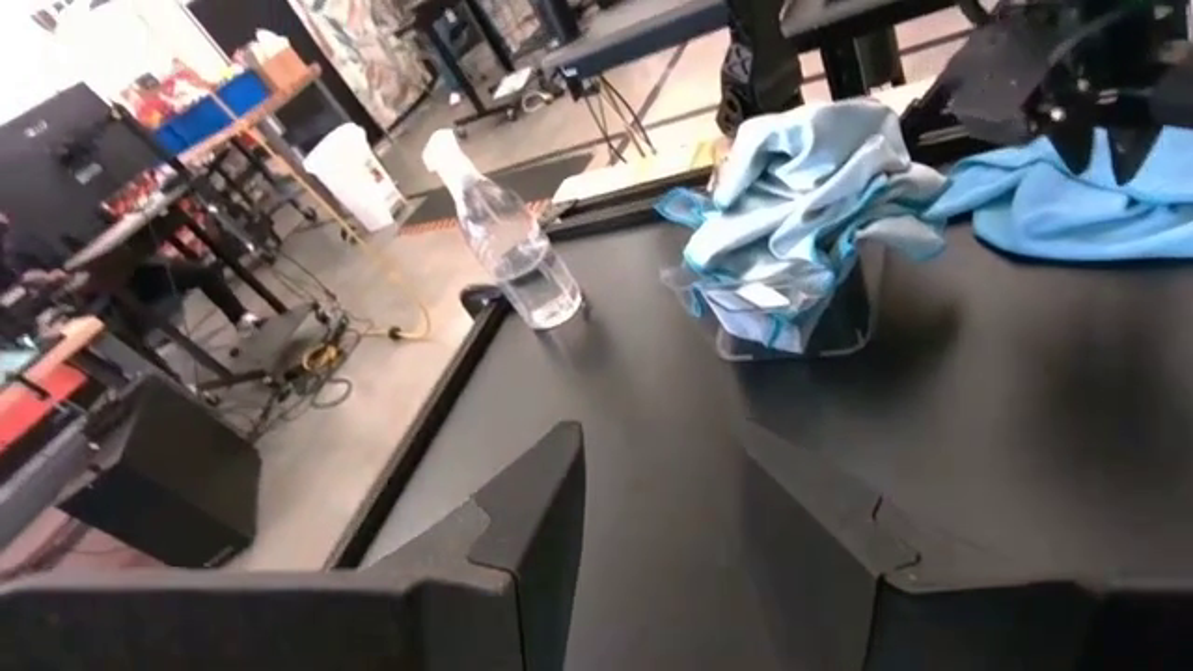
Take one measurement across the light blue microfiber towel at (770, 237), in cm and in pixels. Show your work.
Physical size ≈ 20.6 cm
Edge pixels: (692, 295), (903, 142)
Size in the image = √((903 − 692)² + (295 − 142)²) = 261 px
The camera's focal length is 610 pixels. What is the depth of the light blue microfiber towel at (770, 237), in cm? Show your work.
Depth = focal length × physical size ÷ size in the image = 610 × 20.6 ÷ 261 = 48.1 cm
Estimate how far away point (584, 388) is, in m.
0.641
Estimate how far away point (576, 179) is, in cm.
98.7
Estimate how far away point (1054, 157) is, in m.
0.489
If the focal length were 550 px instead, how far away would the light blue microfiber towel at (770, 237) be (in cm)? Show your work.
Depth = focal length × physical size ÷ size in the image = 550 × 20.6 ÷ 261 = 43.4 cm
